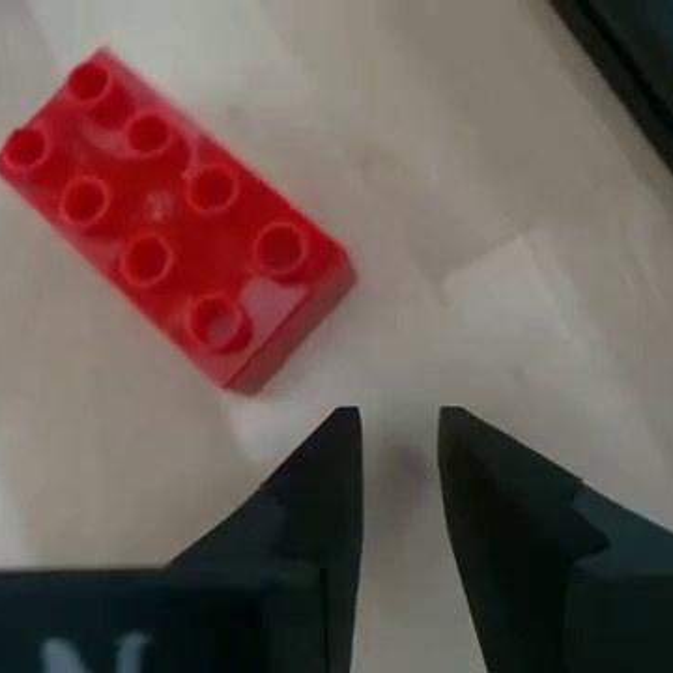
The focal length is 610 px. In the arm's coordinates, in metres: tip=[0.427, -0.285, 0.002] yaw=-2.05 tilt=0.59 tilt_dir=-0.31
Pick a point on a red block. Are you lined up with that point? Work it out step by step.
Red block: pixel (234, 273)
Where the gripper would land: (402, 443)
Gap right in the image ≈ -0.029 m
Gap up in the image ≈ 0.029 m
Image right, in the arm's axes = (cos(yaw), sin(yaw)) = (cos(-2.05), sin(-2.05)) = (-0.461, -0.887)
Image up, in the arm's axes = (-sin(yaw), cos(yaw)) = (0.887, -0.461)
Move = gap right × image right + gap up × image up = -0.029 × (-0.461, -0.887) + 0.029 × (0.887, -0.461) = (0.039, 0.012) m
Goal = tip + move = (0.427, -0.285) + (0.039, 0.012) = (0.466, -0.273) m
Length of the move = √(0.039² + 0.012²) = 0.041 m
Lined up (within 0.02 m)? 0.041 ≥ 0.02, so no
